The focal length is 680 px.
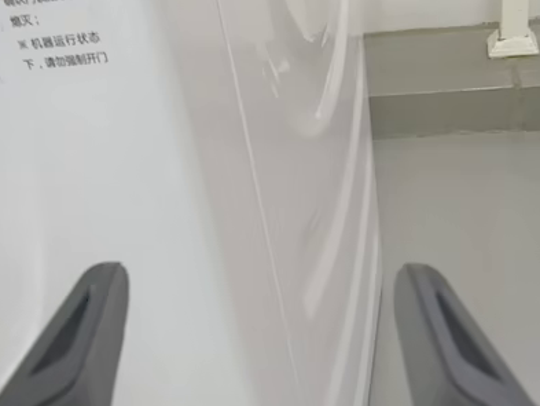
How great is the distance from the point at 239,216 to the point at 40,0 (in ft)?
0.360

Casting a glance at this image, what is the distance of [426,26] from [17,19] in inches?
38.03

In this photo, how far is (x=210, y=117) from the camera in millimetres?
231

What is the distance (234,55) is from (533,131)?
806 mm

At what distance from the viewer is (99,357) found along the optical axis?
3.39 inches

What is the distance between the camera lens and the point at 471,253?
0.783m

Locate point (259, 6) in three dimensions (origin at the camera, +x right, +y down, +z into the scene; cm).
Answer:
(-0.5, -8.2, 27.7)

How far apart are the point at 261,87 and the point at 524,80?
0.766m

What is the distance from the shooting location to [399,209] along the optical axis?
34.08 inches

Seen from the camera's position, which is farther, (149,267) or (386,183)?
(386,183)

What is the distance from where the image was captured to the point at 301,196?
35.3 centimetres

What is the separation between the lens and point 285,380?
327mm

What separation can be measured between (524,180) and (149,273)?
0.724 m

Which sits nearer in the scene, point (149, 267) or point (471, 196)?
point (149, 267)

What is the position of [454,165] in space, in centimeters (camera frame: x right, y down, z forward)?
(25.2, -5.0, 92.6)

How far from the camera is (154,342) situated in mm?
272

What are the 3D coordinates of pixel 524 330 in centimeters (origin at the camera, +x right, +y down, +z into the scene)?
(25.3, 12.7, 68.1)

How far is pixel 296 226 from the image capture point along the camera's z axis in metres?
0.341

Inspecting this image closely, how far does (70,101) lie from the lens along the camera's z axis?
0.212 m

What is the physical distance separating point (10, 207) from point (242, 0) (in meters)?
0.125
